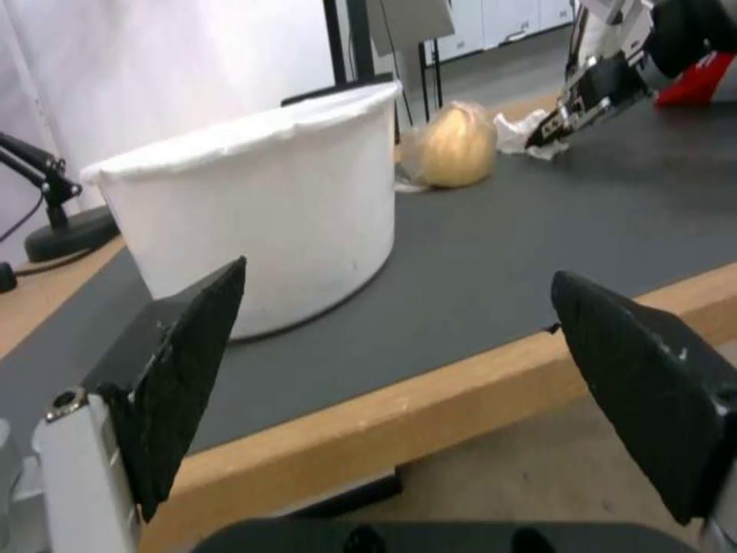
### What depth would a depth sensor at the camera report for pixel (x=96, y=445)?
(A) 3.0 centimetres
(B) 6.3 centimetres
B

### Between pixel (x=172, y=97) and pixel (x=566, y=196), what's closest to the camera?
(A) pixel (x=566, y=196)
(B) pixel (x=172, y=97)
A

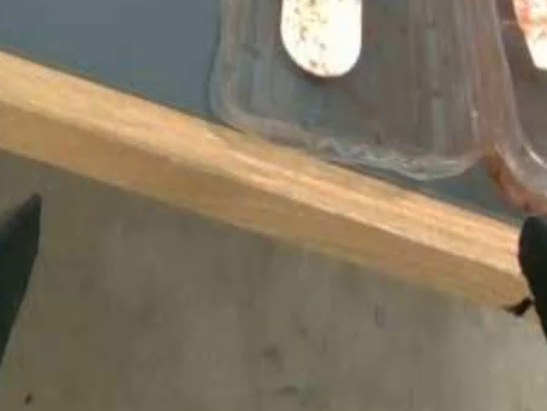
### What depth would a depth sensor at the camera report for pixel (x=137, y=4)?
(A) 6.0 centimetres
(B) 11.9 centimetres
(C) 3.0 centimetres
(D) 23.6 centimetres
D

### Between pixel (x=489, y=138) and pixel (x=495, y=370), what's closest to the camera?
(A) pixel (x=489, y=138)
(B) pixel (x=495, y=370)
A

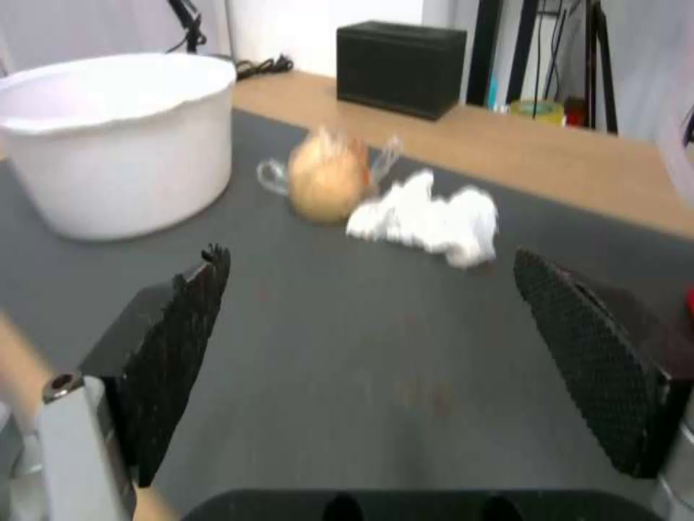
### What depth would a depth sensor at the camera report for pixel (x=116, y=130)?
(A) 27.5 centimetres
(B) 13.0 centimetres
A

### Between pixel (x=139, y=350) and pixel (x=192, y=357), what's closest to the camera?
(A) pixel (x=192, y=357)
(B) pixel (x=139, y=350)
B

